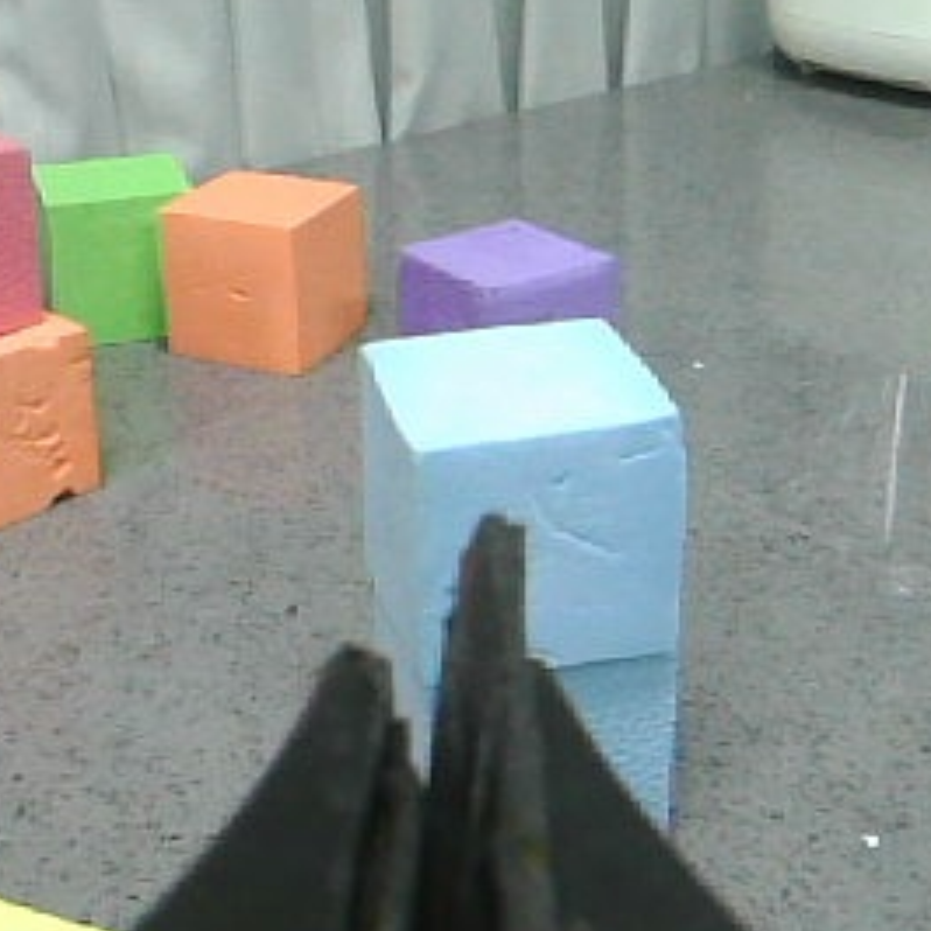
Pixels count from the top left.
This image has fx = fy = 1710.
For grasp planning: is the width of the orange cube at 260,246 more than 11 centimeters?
No.

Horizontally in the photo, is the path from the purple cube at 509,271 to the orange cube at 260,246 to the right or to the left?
left

